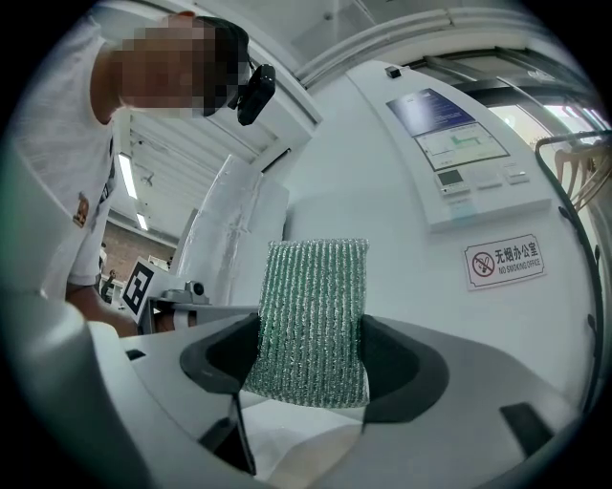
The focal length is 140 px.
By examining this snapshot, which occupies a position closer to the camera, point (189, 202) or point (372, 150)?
point (372, 150)

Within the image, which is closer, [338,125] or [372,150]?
[372,150]

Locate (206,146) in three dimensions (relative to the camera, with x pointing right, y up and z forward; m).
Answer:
(-1.232, 1.187, 1.345)

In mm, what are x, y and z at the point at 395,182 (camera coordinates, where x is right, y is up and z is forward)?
(330, 229, 469)

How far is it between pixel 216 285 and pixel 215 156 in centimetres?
185.5

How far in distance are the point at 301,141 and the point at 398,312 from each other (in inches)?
53.30

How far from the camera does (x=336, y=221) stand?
584mm

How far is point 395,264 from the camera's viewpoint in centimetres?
38.4

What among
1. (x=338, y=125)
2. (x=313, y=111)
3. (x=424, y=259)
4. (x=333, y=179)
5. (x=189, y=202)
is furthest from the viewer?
(x=189, y=202)

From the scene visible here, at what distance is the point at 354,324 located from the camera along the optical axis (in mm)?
79

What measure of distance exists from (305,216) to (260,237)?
0.254 m

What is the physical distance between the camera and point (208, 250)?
425mm

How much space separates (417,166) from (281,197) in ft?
1.993

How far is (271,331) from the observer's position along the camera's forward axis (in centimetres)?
8.3

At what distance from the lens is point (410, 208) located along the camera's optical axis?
404 mm

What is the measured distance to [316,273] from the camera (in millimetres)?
96

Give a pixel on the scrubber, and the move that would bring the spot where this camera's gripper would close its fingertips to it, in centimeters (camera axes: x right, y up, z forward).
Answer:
[313, 307], offset (1.1, 1.3, -2.0)

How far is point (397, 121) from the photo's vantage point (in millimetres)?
503
